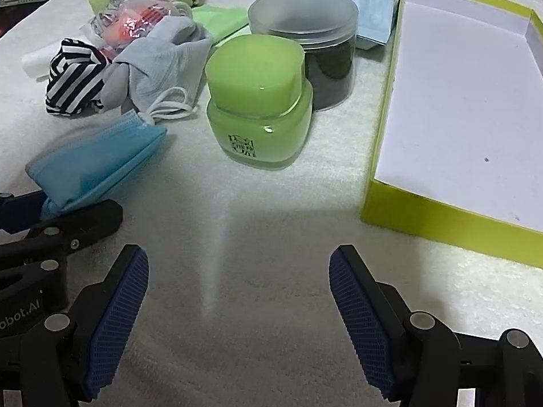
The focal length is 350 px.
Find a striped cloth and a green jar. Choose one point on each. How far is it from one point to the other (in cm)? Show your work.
Striped cloth: at (74, 80), depth ~ 22.3 cm
Green jar: at (258, 111), depth ~ 16.5 cm
Gap in the image plane ~ 12.8 cm
Depth gap = 22.3 - 16.5 = 5.8 cm
Distance = sqrt(gap in the image plane**2 + depth gap**2) = sqrt(12.8**2 + 5.8**2) = 14.1 cm
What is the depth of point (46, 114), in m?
0.267
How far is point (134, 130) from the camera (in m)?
0.198
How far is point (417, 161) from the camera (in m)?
0.184
